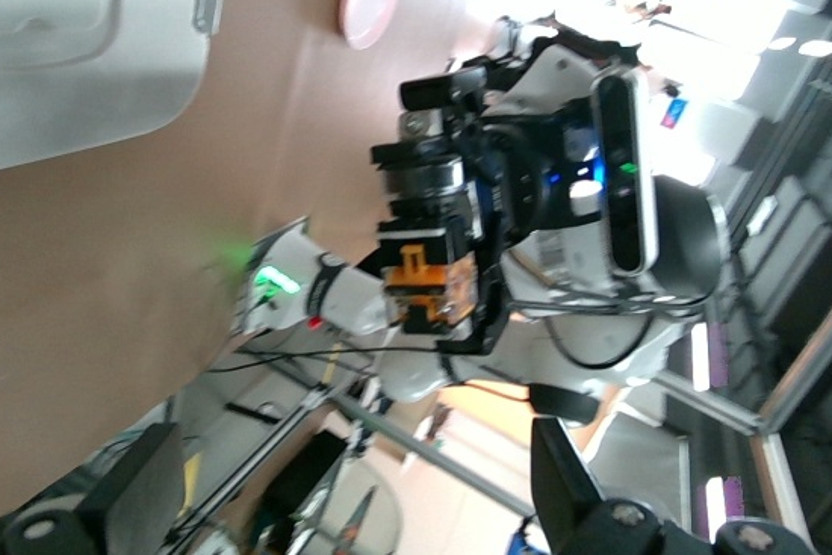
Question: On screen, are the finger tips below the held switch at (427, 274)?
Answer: yes

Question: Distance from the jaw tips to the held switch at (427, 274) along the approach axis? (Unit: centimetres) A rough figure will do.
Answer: 8 centimetres

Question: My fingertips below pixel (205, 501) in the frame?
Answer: no

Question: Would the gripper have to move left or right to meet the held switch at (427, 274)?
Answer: right

